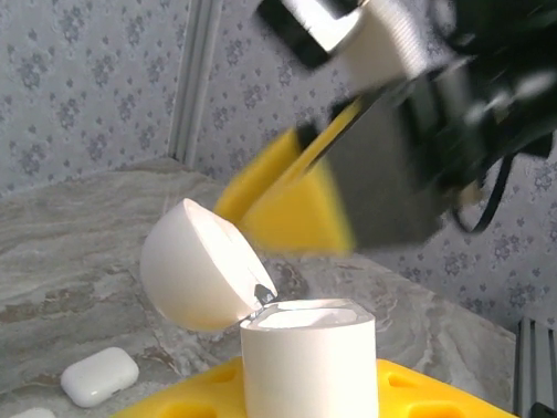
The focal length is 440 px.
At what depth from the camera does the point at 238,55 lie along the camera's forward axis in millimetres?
829

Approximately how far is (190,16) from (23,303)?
1.923 feet

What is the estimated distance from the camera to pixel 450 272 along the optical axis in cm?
73.6

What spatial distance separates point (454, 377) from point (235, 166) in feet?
1.875

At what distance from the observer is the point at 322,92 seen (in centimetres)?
76.8

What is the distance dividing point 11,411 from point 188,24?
69.0 cm

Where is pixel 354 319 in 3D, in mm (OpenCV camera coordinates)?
(12, 17, 65)

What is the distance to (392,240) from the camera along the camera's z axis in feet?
0.521

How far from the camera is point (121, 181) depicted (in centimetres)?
74.6

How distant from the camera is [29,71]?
0.609m

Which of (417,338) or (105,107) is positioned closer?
(417,338)

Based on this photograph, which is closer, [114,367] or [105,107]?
[114,367]

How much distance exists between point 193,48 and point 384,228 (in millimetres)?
779

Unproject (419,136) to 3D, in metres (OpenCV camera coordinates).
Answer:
(0.055, -0.028, 0.167)

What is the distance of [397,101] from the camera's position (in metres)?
0.161

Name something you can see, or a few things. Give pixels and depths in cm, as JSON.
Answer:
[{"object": "white case", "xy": [306, 390], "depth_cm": 5.7}]

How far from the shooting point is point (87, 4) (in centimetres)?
64.1

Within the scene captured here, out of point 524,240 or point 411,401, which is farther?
point 524,240
